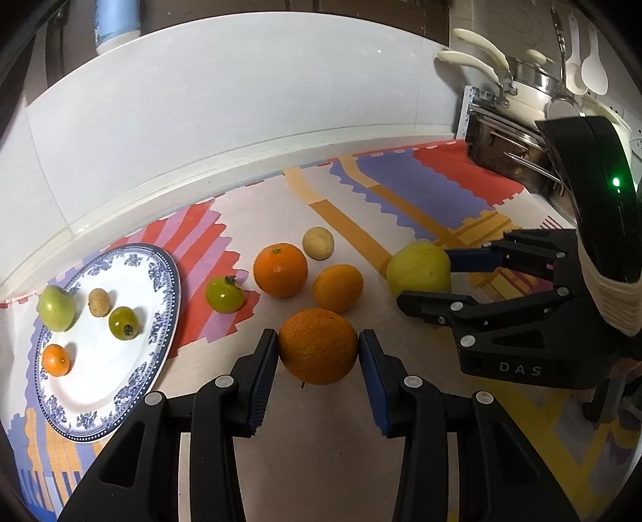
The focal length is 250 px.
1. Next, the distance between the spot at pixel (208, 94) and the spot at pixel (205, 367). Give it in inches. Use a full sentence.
The straight-line distance between the spot at pixel (208, 94) and the spot at pixel (205, 367) is 11 inches.
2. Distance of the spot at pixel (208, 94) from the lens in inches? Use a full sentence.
The spot at pixel (208, 94) has a depth from the camera of 8 inches.
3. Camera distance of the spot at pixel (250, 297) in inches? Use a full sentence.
In camera coordinates, the spot at pixel (250, 297) has a depth of 7 inches.
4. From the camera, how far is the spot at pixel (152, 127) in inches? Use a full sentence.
The range from the camera to the spot at pixel (152, 127) is 8 inches.
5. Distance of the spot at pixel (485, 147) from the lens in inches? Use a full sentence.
From the viewpoint of this photo, the spot at pixel (485, 147) is 14 inches away.
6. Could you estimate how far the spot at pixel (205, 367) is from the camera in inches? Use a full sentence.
The z-distance from the camera to the spot at pixel (205, 367) is 6 inches.
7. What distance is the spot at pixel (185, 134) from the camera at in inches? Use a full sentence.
The spot at pixel (185, 134) lies at roughly 9 inches from the camera.
